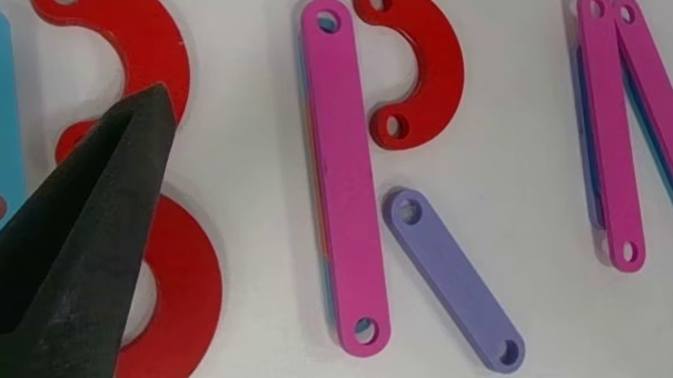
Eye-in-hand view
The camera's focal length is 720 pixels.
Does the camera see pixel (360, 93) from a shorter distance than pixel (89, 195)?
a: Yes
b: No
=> b
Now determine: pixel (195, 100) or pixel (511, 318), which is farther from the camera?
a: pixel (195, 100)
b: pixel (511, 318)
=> b
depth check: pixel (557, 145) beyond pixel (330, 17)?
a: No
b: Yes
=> b
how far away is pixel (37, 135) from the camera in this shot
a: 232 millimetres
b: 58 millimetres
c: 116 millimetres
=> a
